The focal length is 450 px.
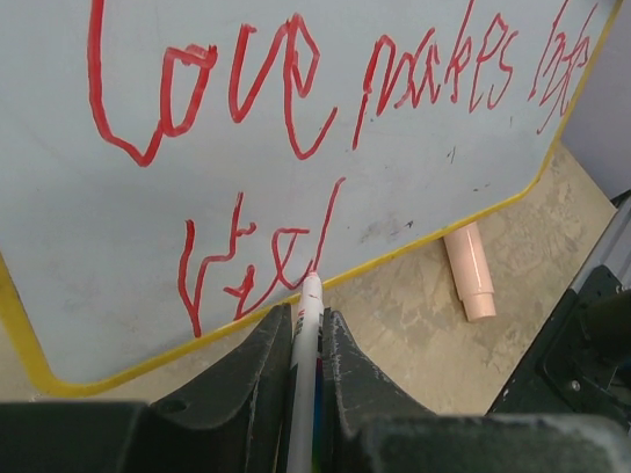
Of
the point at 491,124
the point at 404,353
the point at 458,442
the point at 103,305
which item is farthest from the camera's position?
the point at 404,353

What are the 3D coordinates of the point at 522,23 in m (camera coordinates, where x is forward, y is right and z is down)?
(0.192, 0.090, -0.092)

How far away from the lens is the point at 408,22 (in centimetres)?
15.3

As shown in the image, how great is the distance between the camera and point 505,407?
1.242 ft

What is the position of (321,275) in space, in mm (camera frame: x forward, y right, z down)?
(200, 3, 17)

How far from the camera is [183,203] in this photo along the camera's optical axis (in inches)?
5.38

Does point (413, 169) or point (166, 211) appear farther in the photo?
point (413, 169)

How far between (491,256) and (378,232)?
29.4cm

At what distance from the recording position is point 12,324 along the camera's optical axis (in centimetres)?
12.3

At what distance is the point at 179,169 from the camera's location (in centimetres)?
13.0

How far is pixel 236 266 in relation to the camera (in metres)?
0.164

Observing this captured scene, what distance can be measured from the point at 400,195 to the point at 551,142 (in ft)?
0.450

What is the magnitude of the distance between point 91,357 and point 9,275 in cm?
4.1

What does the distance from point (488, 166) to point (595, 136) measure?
52.1 cm

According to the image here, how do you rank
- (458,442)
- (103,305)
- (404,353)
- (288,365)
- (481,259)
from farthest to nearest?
(481,259) → (404,353) → (103,305) → (288,365) → (458,442)

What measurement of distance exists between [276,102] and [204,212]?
0.041m

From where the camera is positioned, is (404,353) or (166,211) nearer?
(166,211)

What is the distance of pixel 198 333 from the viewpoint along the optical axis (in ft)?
0.558

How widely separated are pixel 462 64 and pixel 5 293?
176 millimetres

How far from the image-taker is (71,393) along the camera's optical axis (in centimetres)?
14.8

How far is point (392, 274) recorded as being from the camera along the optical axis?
39.3cm

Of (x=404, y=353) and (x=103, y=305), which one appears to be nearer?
(x=103, y=305)

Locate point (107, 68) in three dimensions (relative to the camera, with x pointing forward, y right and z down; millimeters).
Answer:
(105, -48, -38)
